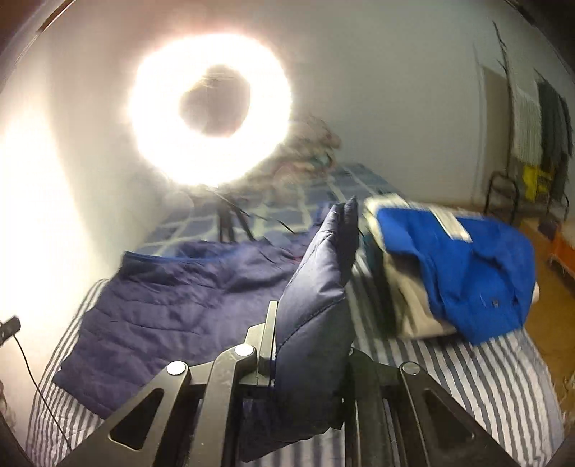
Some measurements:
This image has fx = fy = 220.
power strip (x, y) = no power strip visible
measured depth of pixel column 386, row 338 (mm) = 270
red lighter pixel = can't see any red lighter
